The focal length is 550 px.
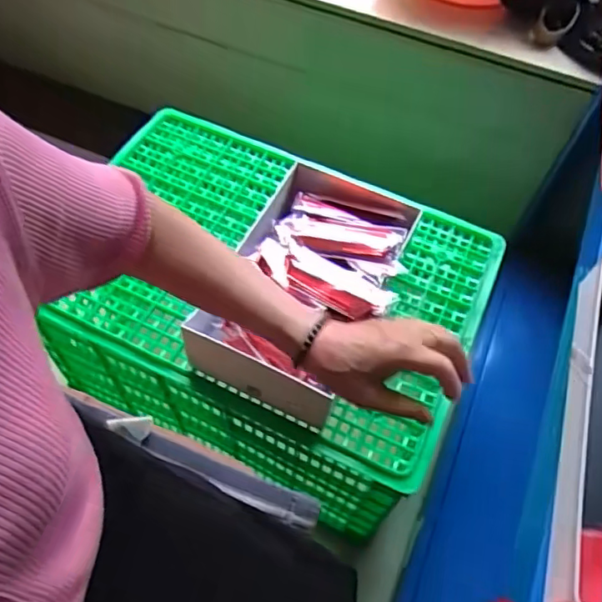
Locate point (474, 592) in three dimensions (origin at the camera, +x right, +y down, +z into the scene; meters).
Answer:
(0.276, 0.463, 0.877)

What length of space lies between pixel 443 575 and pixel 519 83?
918 millimetres

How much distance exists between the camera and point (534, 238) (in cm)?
110.8

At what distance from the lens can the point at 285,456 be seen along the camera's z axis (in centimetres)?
81.8

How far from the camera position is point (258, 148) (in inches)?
38.88

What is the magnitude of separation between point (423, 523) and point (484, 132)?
0.884 m

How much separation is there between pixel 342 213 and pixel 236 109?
3.064 ft

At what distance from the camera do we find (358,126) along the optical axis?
1577mm

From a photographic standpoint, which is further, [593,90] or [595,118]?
[593,90]

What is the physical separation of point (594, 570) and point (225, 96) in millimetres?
1443

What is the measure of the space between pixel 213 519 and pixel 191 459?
8.7 centimetres

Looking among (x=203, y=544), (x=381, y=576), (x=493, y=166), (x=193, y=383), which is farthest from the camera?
(x=493, y=166)

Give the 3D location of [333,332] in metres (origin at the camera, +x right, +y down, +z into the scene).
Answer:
(0.026, 0.025, 0.446)

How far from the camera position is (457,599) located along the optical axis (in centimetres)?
88.5

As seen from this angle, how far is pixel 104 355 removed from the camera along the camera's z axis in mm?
865

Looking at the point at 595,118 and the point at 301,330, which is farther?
the point at 595,118

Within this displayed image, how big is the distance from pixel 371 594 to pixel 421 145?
1.079 m

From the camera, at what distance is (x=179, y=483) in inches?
21.09

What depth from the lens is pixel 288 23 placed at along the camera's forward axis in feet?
3.976

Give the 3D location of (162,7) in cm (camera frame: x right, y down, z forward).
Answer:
(-34.5, -73.1, 137.3)

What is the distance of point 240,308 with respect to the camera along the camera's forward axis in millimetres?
448

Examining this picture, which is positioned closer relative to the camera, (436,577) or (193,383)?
(193,383)

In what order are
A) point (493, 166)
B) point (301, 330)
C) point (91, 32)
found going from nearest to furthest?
point (301, 330) < point (493, 166) < point (91, 32)
